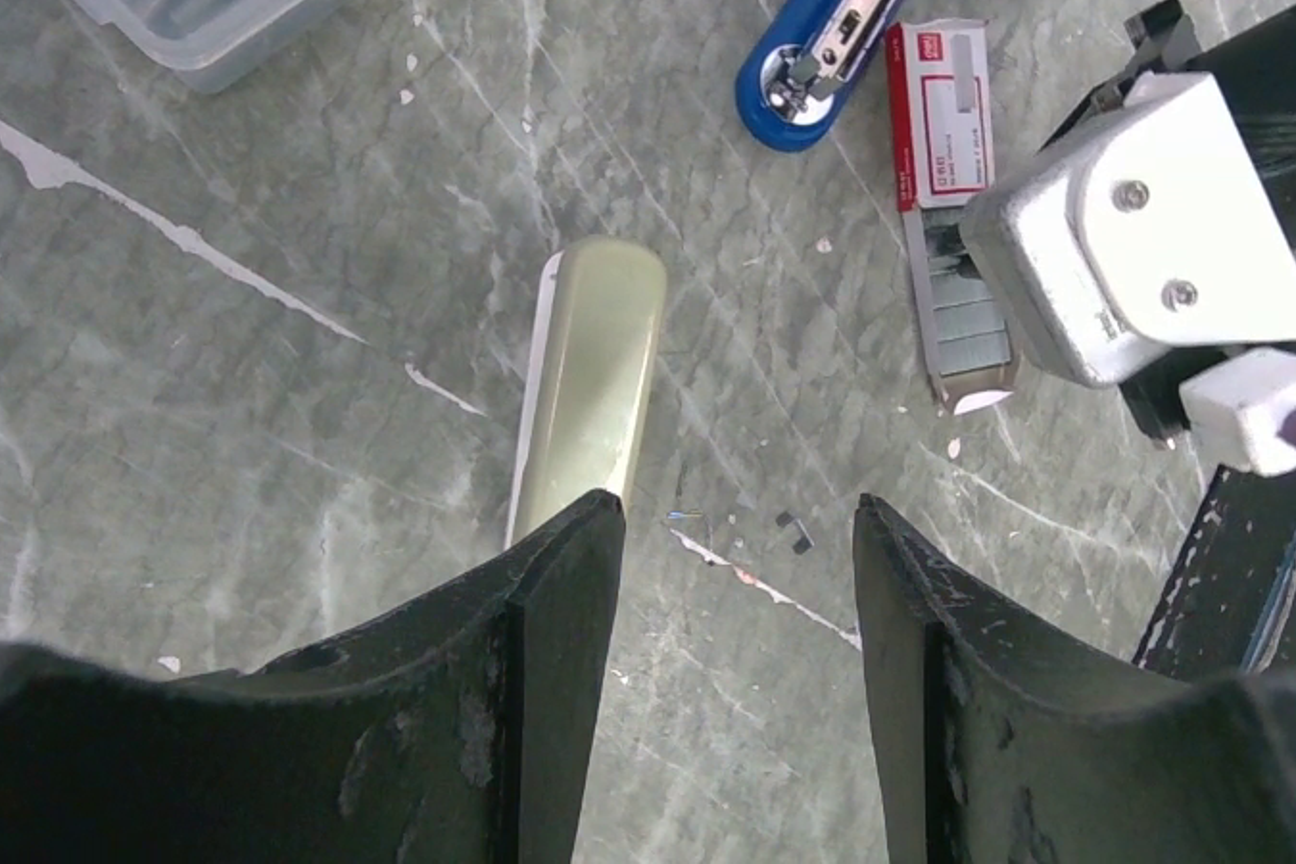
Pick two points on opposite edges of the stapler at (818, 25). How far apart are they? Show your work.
True span ≈ 3.6 cm
Opposite edges: (784, 4), (872, 58)
Span in pixels = sqrt((872 - 784)^2 + (58 - 4)^2) = 103 px
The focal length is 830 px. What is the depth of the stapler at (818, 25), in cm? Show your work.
Distance = focal length * true span / span in pixels = 830 * 3.6 / 103 = 29.0 cm
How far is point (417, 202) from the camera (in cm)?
24.9
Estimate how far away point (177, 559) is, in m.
0.225
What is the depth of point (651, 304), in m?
0.224
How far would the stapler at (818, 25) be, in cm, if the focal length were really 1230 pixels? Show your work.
Distance = focal length * true span / span in pixels = 1230 * 3.6 / 103 = 43.0 cm
